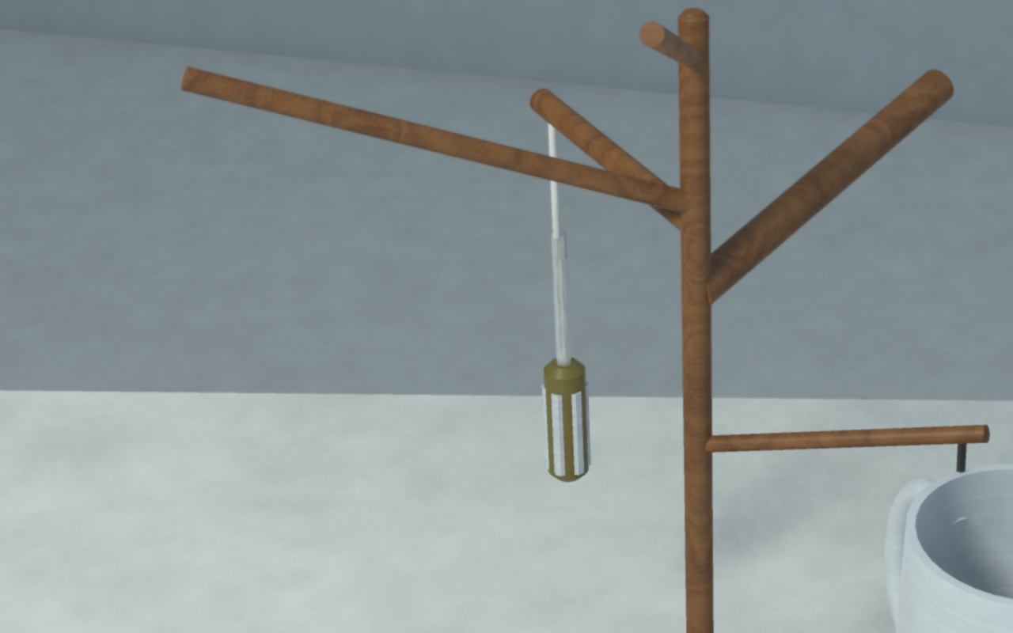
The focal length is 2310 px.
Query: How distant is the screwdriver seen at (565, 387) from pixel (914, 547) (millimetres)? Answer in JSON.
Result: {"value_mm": 199}
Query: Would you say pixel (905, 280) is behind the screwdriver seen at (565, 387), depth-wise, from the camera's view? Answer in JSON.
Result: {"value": true}
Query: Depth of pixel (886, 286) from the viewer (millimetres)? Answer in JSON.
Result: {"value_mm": 3022}
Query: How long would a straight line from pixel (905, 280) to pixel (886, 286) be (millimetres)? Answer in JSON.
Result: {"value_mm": 30}
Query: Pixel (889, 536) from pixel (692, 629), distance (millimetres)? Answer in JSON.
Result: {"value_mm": 82}
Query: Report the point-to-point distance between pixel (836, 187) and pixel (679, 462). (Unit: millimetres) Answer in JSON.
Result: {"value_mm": 319}
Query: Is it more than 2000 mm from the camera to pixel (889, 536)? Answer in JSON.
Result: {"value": false}
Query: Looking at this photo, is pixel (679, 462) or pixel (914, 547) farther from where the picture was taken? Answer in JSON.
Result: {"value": "pixel (679, 462)"}
